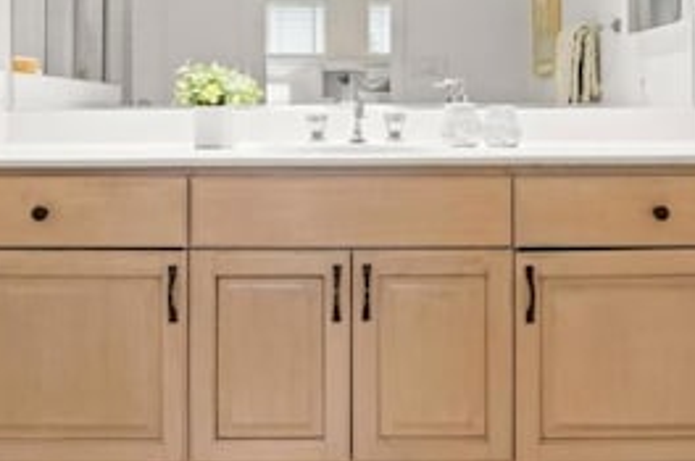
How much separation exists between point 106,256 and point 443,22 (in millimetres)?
1074

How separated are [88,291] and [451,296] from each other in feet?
2.46

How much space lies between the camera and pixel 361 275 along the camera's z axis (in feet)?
7.47

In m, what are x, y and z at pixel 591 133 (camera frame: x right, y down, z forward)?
(0.64, -0.26, 2.85)

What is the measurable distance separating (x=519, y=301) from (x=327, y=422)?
0.47 m

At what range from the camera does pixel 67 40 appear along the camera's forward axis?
112 inches

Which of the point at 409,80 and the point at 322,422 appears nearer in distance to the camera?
the point at 322,422

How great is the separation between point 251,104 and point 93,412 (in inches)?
35.3

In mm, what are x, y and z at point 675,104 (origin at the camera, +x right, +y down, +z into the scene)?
(856, -331, 2820)

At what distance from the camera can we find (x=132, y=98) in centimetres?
283

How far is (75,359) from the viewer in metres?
2.28

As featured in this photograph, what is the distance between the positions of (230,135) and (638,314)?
3.32 feet

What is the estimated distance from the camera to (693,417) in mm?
2303

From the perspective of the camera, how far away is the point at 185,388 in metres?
2.29

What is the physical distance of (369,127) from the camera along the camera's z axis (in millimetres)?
2815

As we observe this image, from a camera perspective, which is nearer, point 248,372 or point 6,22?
point 248,372

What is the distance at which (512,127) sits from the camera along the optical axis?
2.67 meters

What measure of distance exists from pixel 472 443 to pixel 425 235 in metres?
0.44

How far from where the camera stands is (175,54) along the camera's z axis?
2.79 m

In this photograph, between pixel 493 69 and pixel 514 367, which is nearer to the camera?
pixel 514 367

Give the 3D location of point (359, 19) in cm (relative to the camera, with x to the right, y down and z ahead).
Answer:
(3, -54, 277)
